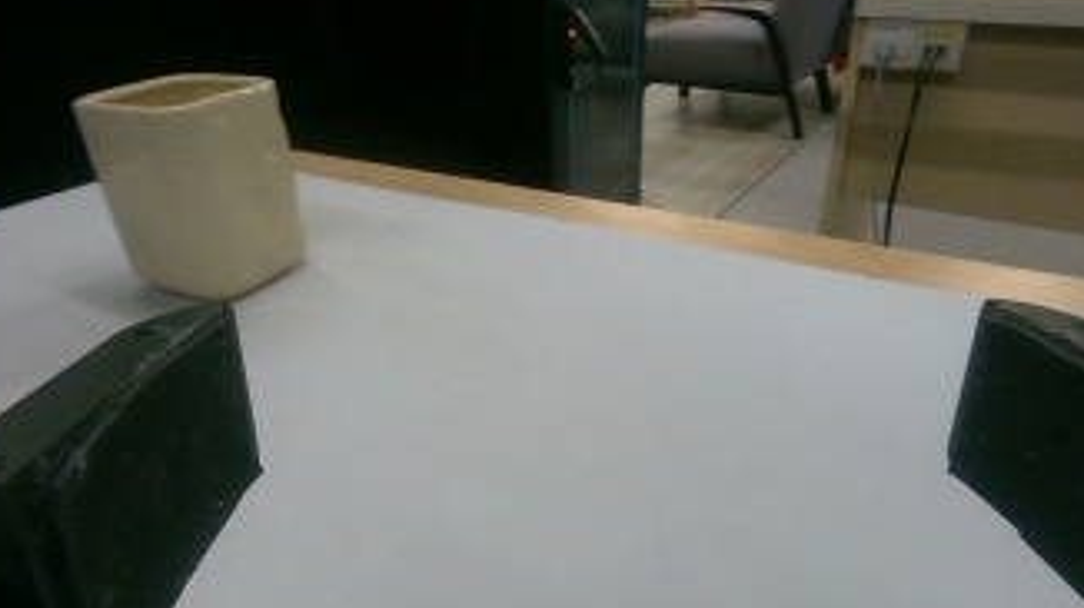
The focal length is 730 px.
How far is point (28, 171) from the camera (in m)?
1.112
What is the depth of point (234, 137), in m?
0.376
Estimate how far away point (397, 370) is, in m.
0.344
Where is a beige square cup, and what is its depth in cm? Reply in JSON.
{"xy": [181, 131], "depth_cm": 35.4}
